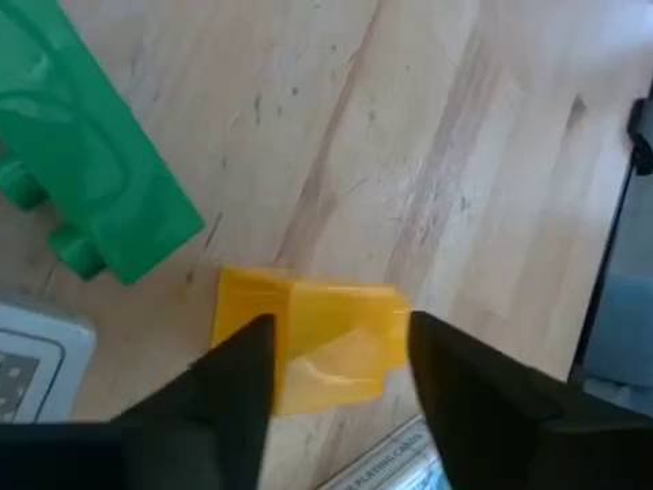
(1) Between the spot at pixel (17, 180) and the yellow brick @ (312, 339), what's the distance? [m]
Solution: 0.065 m
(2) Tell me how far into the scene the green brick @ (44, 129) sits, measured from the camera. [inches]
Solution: 2.6 in
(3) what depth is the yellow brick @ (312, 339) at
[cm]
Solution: 10.1 cm
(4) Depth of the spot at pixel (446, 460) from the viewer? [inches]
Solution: 3.4 in
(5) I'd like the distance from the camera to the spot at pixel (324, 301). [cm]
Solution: 10.2 cm
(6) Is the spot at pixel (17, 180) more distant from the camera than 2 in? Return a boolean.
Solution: true
